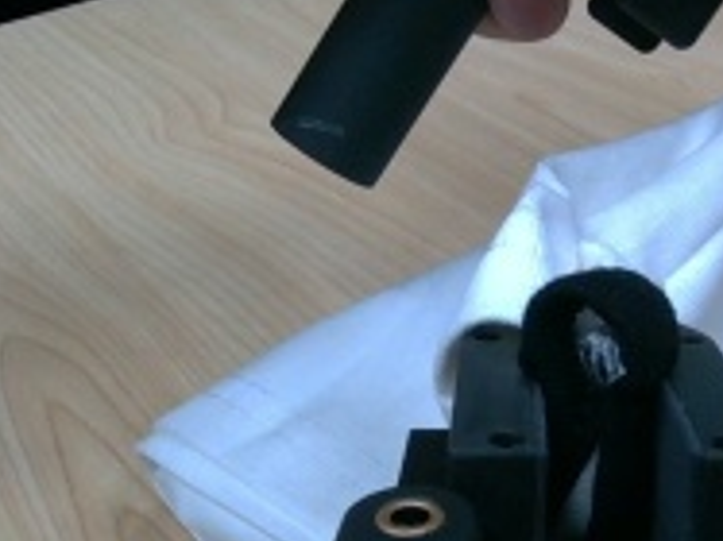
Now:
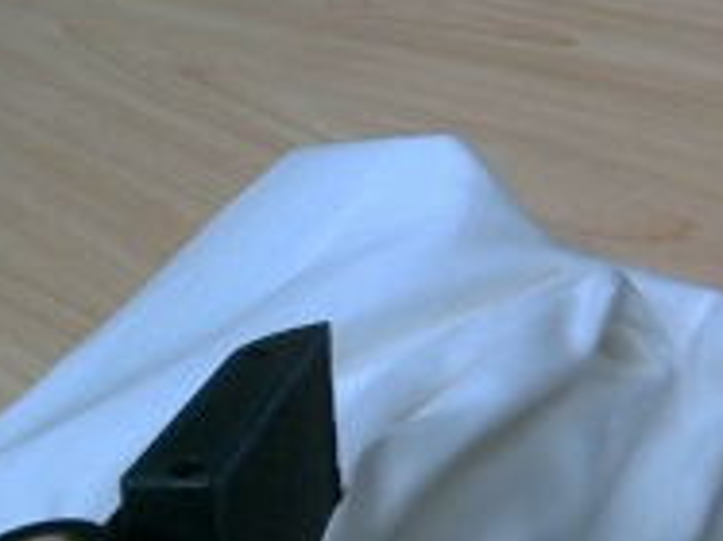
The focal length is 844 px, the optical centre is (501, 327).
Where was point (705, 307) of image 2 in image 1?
out of view
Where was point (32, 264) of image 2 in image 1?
[395, 206]
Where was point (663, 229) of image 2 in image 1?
out of view
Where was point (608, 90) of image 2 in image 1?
out of view
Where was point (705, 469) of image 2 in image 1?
out of view
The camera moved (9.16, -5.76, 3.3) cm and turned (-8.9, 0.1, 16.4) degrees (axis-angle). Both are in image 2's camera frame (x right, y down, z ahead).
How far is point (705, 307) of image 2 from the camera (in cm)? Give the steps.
Match in image 1: out of view, so can't triangulate
Depth by eye ≈ 18.3 cm
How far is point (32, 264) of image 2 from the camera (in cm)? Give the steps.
Match in image 1: (395, 206)
Lens distortion: small
Without the rotation = (395, 206) rotated by (8.9, -0.1, -16.4) degrees = (340, 107)
Disparity in x = 340 − 32 = 308 px
Pixels from centre = 340 − 501 = -161 px
Depth = (focal length × move right − pixels from centre × move ahead) ÷ disparity = (844 × 9.16 − (-161) × 3.3) ÷ 308 = (7731.04 − (-531.3)) ÷ 308 = 8262.34 ÷ 308 = 26.8 cm
